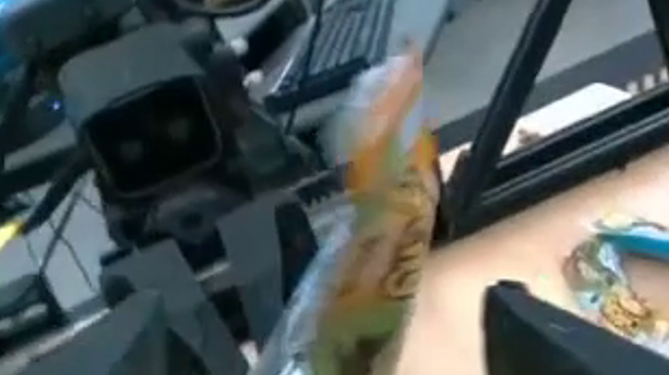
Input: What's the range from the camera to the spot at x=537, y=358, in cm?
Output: Roughly 9.2 centimetres from the viewpoint.
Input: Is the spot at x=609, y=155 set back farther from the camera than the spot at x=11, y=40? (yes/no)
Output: yes
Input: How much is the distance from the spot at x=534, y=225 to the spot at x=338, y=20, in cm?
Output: Estimated: 66.8 centimetres.
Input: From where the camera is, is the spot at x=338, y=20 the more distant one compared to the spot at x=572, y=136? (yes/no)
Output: yes
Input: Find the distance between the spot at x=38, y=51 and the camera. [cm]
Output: I'd say 27.5 centimetres.
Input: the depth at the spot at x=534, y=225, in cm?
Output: Looks like 58.5 centimetres.
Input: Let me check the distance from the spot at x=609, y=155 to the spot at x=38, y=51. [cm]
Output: About 48.5 centimetres.
